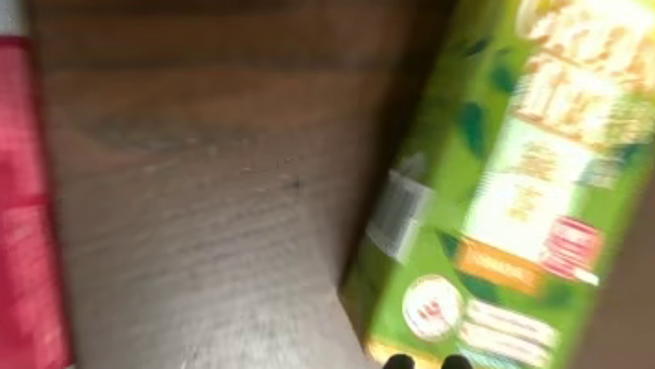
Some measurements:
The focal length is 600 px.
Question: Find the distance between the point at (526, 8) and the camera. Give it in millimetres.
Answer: approximately 140 mm

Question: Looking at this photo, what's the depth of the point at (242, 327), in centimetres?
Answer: approximately 17.9 cm

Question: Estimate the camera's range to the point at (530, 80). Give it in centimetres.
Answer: approximately 14.3 cm

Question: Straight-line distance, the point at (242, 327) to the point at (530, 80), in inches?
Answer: approximately 4.2 in

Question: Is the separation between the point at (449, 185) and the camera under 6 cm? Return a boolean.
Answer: false

